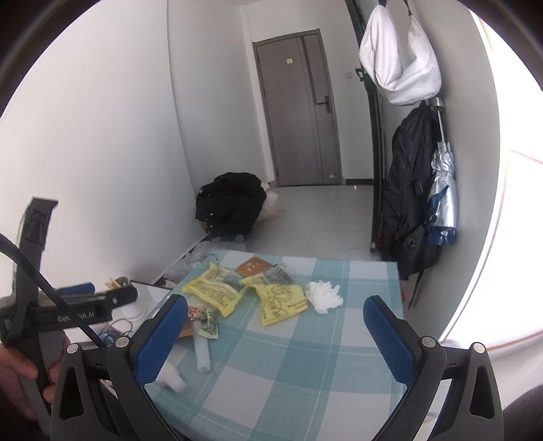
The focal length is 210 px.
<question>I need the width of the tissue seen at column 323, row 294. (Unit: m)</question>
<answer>0.053</answer>
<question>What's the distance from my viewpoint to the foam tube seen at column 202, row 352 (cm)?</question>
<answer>25.8</answer>
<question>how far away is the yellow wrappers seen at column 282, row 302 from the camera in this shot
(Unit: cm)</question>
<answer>31.8</answer>
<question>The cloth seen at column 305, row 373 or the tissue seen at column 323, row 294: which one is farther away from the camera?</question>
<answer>tissue</answer>
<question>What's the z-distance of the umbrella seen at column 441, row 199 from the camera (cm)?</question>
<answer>33.0</answer>
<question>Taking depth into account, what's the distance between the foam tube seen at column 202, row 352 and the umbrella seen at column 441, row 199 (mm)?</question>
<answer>518</answer>
